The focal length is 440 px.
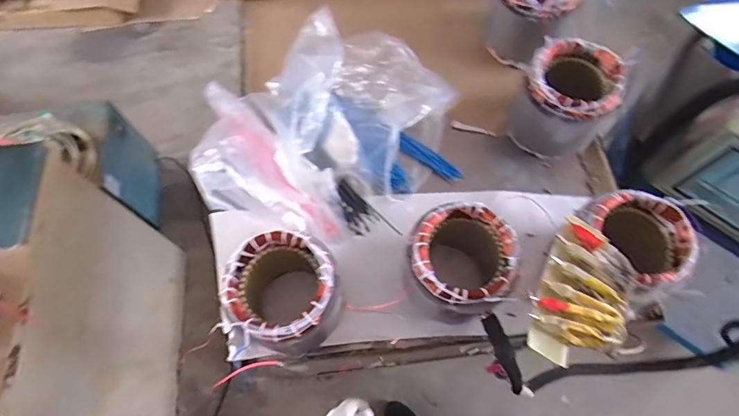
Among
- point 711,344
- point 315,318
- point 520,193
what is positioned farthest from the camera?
point 711,344

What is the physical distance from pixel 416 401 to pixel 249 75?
1.134m

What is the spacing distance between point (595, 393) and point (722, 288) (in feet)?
1.642

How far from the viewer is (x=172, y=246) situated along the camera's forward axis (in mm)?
1494

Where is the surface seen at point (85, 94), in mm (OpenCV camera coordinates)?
(-1531, -611, 2359)

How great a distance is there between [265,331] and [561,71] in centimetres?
65.7

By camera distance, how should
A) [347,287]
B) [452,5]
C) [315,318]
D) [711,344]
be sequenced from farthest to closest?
1. [711,344]
2. [452,5]
3. [347,287]
4. [315,318]

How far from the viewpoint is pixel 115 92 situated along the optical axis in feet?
7.677

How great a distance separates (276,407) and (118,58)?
192.0cm

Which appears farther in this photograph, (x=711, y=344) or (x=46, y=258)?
(x=711, y=344)

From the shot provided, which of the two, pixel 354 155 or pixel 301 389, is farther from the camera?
pixel 301 389

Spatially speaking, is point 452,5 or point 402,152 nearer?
point 402,152

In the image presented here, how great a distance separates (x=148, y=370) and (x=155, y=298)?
0.706 feet

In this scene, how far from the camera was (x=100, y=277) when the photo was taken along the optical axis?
1.074 meters

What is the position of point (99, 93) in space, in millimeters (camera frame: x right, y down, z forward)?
(-1458, -619, 2362)

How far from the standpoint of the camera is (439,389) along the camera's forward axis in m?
1.449

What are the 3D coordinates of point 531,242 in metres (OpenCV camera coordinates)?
(0.285, 0.060, 0.769)

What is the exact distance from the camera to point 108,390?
43.58 inches

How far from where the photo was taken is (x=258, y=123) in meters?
0.734

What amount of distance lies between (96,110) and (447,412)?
1.497 meters

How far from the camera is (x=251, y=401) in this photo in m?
1.477

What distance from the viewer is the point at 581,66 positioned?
764 millimetres

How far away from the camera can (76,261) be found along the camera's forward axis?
97.3cm
